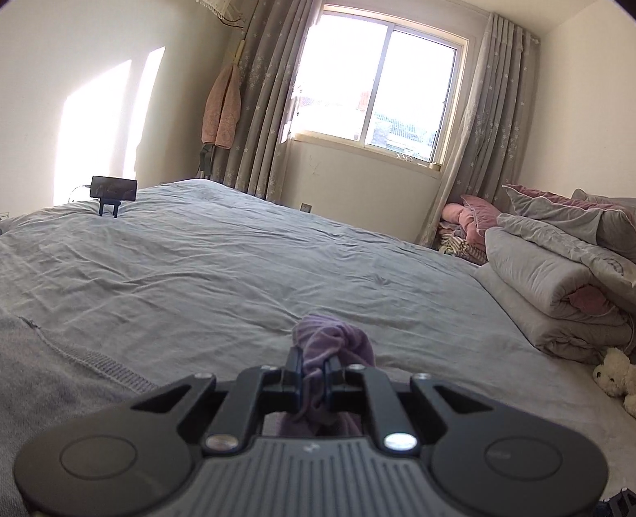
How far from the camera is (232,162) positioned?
241.2 centimetres

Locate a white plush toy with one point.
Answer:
(619, 376)

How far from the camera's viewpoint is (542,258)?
751 millimetres

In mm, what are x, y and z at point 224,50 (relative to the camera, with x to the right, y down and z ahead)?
(-808, -1883, 2174)

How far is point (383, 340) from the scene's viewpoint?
511 mm

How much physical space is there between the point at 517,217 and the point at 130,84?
226.1 cm

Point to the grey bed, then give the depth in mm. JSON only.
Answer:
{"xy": [233, 264], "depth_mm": 659}

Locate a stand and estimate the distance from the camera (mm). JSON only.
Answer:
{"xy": [109, 202], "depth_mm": 778}

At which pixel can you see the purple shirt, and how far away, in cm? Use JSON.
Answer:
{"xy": [335, 341], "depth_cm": 14.5}

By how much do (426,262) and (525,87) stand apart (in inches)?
85.96

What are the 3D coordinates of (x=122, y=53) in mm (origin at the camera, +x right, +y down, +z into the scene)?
(-1206, -1333, 1295)

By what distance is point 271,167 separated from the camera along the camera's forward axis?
2.377m

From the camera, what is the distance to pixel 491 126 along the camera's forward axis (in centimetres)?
201.7

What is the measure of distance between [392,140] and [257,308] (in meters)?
2.361

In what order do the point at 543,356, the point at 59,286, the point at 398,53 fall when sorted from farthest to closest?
the point at 398,53 → the point at 543,356 → the point at 59,286

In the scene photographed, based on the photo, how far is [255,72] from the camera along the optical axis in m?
2.184

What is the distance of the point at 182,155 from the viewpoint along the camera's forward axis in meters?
2.208

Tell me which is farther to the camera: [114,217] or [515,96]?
[515,96]

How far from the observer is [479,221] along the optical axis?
5.545 ft

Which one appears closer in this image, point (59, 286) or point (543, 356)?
point (59, 286)

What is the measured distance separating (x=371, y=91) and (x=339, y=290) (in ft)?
7.491
